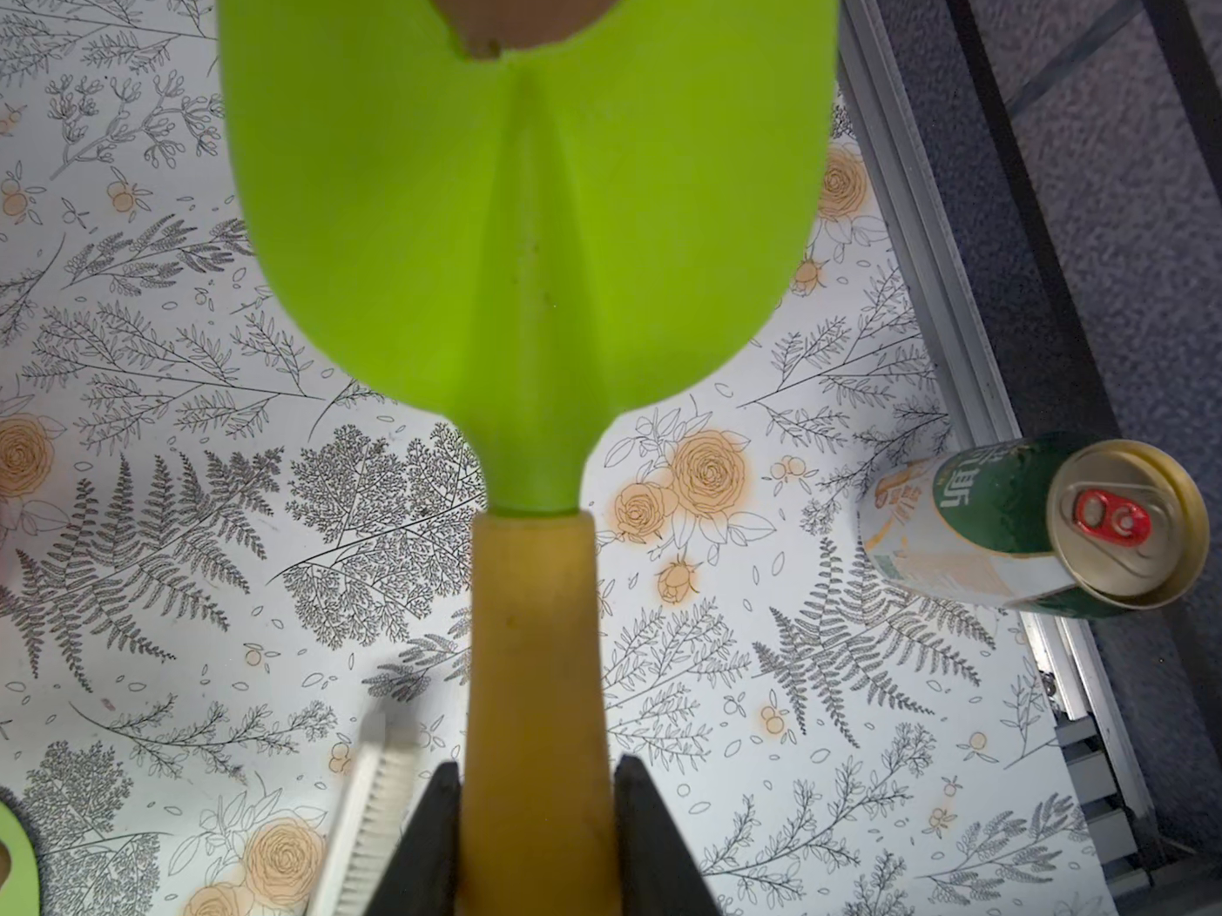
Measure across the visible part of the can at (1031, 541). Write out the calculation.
Physical size ≈ 6.0 cm
Opposite edges: (1024, 610), (1044, 436)
Apparent size = √((1044 - 1024)² + (610 - 436)²) = 175 px
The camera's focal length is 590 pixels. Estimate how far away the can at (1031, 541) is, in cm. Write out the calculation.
Distance = focal length × physical size / apparent size = 590 × 6.0 / 175 = 20.2 cm
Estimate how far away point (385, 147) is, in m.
0.067
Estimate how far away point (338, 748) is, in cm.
29.2
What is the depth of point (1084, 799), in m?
0.311
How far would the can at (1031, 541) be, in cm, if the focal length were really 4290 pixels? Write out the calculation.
Distance = focal length × physical size / apparent size = 4290 × 6.0 / 175 = 147.1 cm
